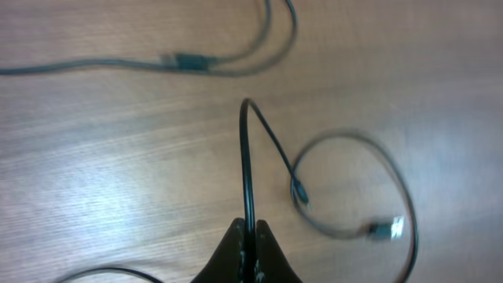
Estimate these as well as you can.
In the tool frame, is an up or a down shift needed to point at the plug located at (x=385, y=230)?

down

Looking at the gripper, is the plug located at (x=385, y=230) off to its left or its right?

right

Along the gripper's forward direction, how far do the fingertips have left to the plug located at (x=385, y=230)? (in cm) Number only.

10.7

